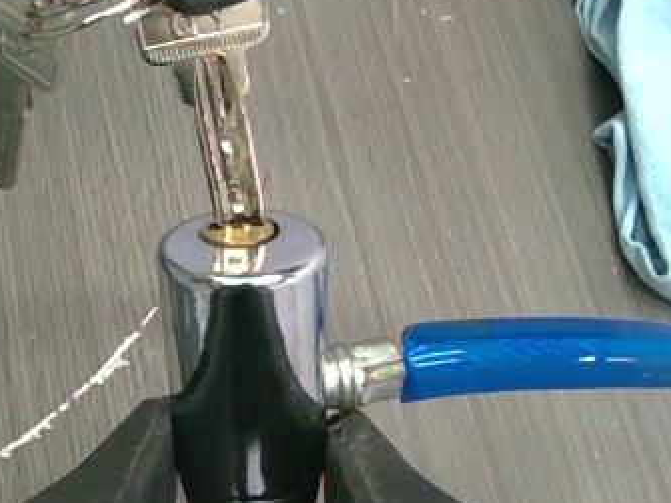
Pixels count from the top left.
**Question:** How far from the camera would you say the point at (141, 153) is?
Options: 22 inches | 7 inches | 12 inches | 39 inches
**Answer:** 12 inches

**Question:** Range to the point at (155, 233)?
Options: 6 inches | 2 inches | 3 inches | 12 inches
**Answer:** 12 inches

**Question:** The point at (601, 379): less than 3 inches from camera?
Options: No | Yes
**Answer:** No

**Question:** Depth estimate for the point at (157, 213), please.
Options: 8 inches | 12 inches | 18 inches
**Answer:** 12 inches

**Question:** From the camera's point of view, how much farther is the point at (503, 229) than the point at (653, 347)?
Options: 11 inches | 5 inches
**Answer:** 11 inches

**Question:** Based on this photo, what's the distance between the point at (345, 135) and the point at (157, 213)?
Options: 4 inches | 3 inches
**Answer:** 4 inches

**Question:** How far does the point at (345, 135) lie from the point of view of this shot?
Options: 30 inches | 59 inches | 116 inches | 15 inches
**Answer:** 15 inches

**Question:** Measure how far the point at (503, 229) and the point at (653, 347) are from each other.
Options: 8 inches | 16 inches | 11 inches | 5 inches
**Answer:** 11 inches

